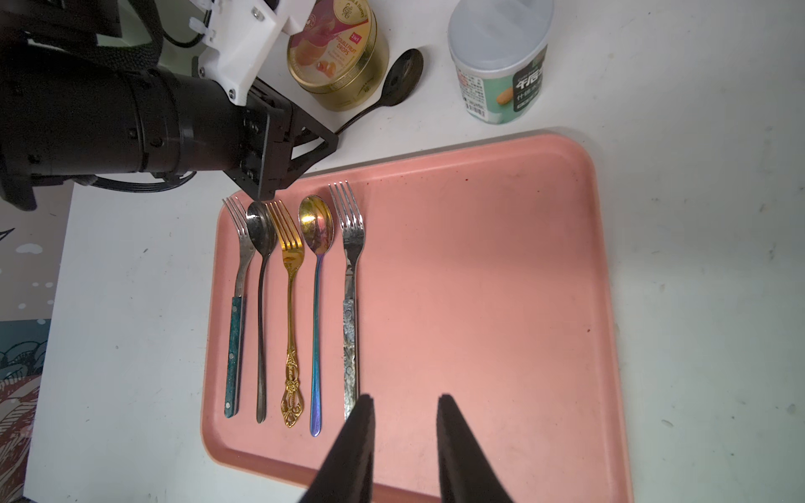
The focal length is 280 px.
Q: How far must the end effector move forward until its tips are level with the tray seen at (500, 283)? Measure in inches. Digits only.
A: 5.1
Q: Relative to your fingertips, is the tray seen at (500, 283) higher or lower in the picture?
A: higher
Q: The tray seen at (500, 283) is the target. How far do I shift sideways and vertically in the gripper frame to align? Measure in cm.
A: 7.7 right and 3.7 down
